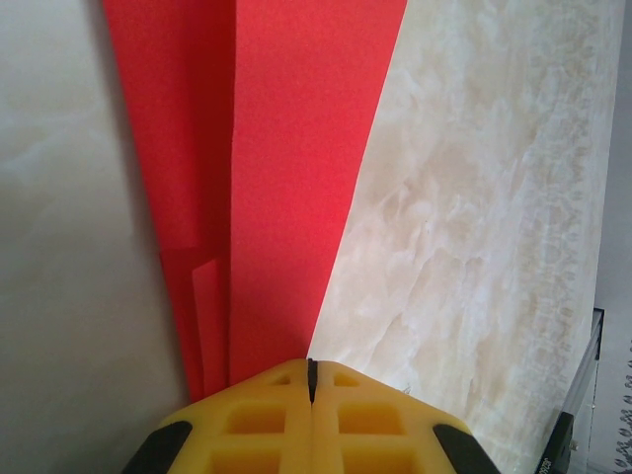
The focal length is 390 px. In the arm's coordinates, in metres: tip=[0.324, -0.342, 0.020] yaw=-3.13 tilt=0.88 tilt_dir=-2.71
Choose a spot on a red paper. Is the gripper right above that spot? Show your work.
Red paper: at (286, 178)
Spot straight below the gripper: (297, 375)
Gap right in the image ≈ -0.009 m
Gap up in the image ≈ 0.049 m
Image right, in the arm's axes = (cos(yaw), sin(yaw)) = (cos(-3.13), sin(-3.13)) = (-1.000, -0.012)
Image up, in the arm's axes = (-sin(yaw), cos(yaw)) = (0.012, -1.000)
Move = gap right × image right + gap up × image up = -0.009 × (-1.000, -0.012) + 0.049 × (0.012, -1.000) = (0.010, -0.049) m
New position = tip + move = (0.324, -0.342) + (0.010, -0.049) = (0.334, -0.391) m
Distance to move = √(0.010² + (-0.049)²) = 0.050 m
Lined up (within 0.02 m)? 0.050 ≥ 0.02, so no
